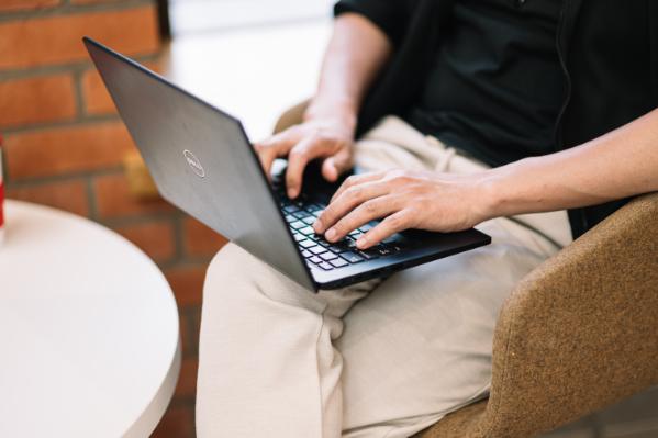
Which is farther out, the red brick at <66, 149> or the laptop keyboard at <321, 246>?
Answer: The red brick
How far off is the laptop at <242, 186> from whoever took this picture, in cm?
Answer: 128.4 cm
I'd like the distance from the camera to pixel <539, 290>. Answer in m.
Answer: 1.298 m
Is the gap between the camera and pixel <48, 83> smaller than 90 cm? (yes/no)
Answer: No
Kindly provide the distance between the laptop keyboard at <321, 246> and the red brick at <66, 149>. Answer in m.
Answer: 0.689 m
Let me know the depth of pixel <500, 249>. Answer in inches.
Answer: 58.3 in
